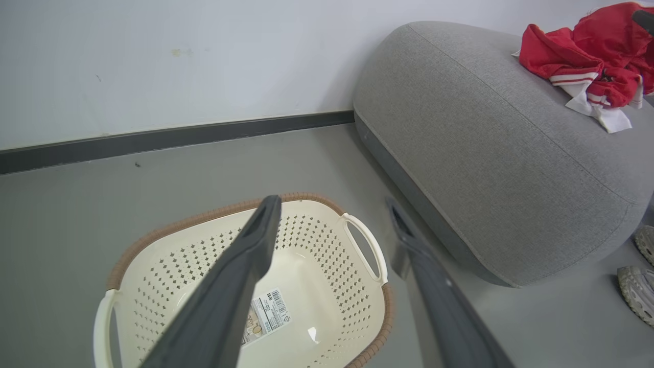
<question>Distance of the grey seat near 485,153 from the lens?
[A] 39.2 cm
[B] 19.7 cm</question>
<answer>A</answer>
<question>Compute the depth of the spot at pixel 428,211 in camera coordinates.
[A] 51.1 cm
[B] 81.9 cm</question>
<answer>A</answer>
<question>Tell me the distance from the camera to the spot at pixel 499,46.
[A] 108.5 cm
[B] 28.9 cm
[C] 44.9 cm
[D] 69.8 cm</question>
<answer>C</answer>
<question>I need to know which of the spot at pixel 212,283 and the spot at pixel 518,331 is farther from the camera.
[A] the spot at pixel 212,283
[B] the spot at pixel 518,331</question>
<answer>B</answer>
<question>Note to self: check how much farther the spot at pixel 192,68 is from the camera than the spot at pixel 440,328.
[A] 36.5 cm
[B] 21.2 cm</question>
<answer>A</answer>
